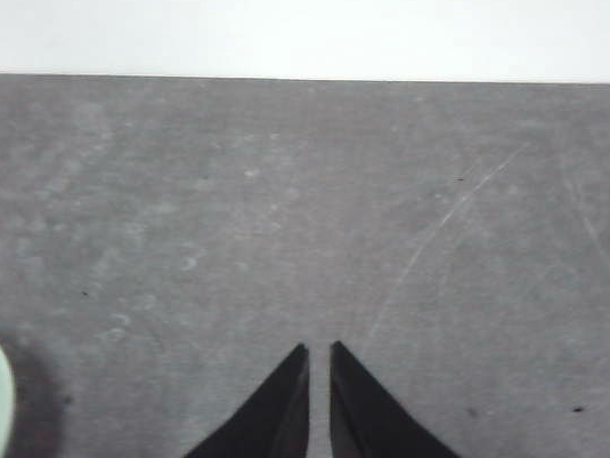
How far apart are the point at column 220, row 241 and the point at column 437, row 166 in real space, point to point in centimeters? A rough figure will do.
=> approx. 23 cm
How far from the camera would you say the point at column 585, row 0 is in centimeters? A rough figure will do.
=> approx. 63 cm
Does the point at column 437, row 166 lie beyond 120 cm of the camera? Write 1 for yes and 0 for no.
=> 0
